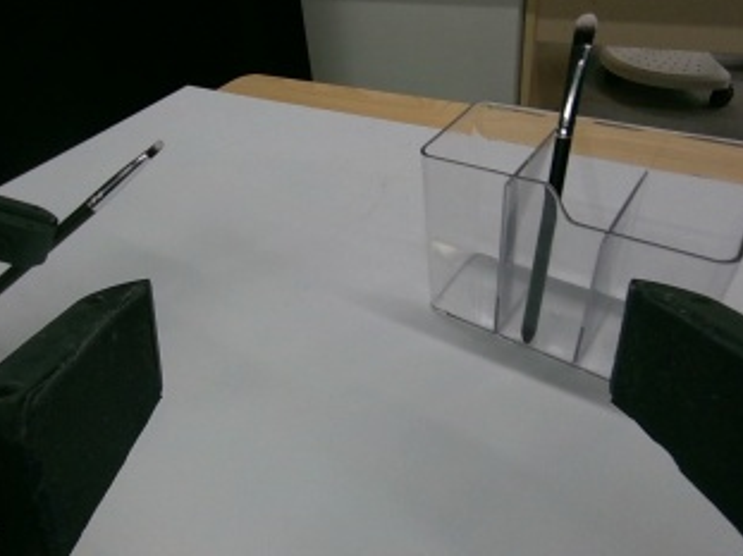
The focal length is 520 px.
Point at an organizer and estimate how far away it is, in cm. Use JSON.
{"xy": [653, 215], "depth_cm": 24.1}
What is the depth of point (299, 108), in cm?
54.1
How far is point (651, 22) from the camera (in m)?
1.199
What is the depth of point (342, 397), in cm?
26.2
